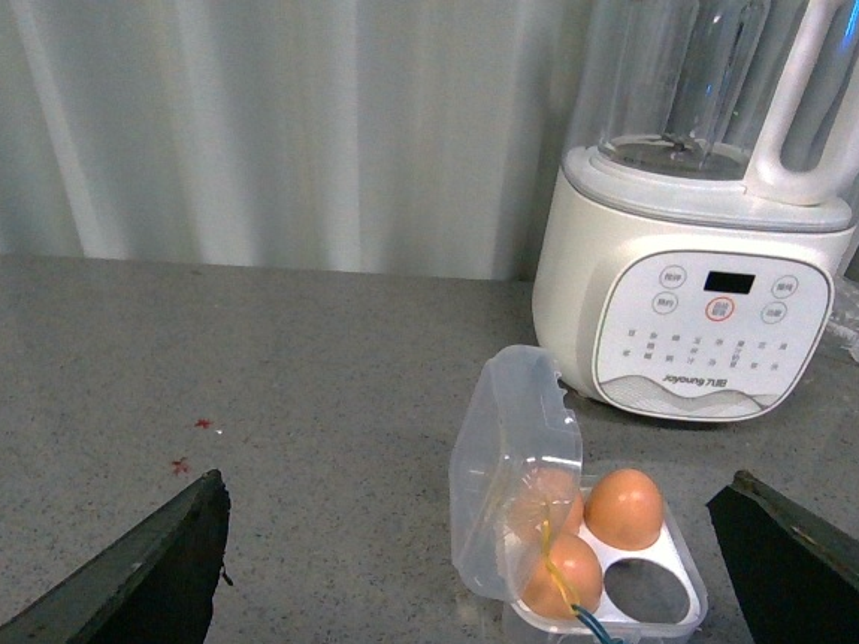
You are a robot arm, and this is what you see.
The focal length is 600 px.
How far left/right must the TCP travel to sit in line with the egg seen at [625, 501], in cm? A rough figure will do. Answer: Right by 10 cm.
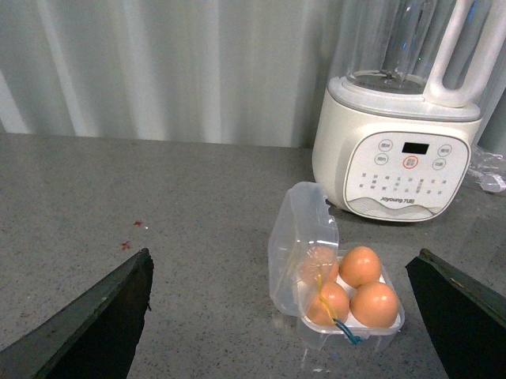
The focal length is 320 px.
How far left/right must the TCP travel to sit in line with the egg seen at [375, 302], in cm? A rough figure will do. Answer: Right by 10 cm.
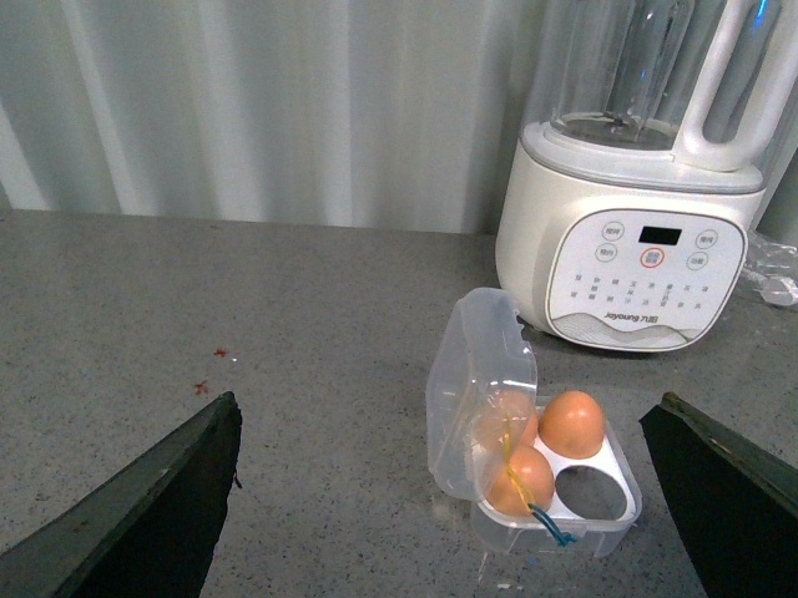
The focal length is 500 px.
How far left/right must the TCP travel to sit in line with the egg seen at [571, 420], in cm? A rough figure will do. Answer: Right by 10 cm.
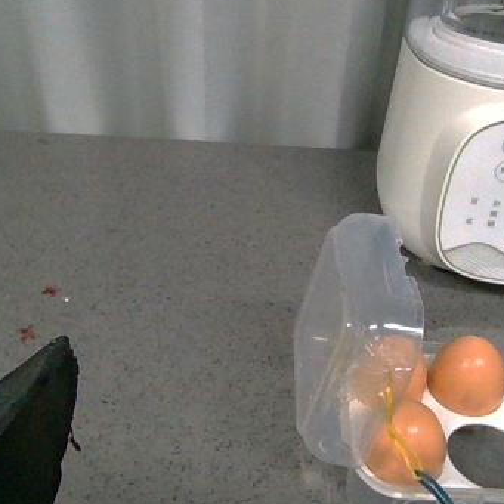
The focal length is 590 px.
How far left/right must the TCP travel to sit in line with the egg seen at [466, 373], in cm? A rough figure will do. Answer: Right by 10 cm.
